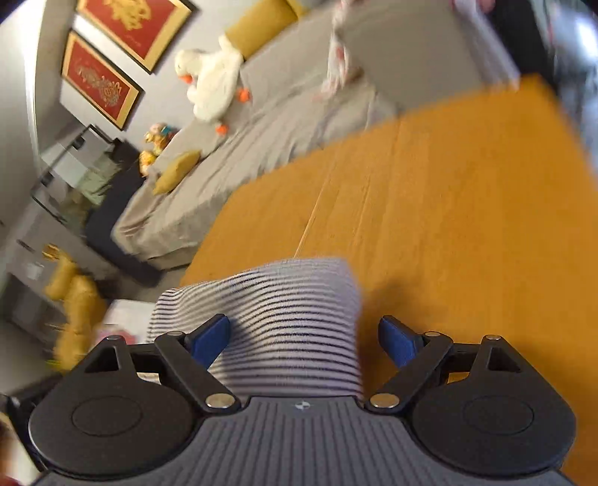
Prompt: How far is the surface at (464, 180) from where the picture was taken, in meters? Number only.
Response: 0.185

Prompt: Which is the more faraway one, the surface at (504, 317) or the surface at (272, 134)?
Response: surface at (272, 134)

Prompt: What's the camera-distance offset of the surface at (378, 199) beyond the surface at (357, 455), in meters? Number only.
Response: 0.199

Prompt: Depth of the surface at (145, 199) from the viewer, in meters? Number only.
Response: 2.082

Prompt: Give me the range from the camera to the surface at (263, 69). (in meters) Number only.
Response: 1.150

Prompt: Can you estimate how far the surface at (145, 199) is from the surface at (504, 317), in meters? Number only.
Response: 2.486

Prompt: How far are the surface at (464, 180) and the surface at (378, 199) from each other, in meters? Number only.
Response: 0.080

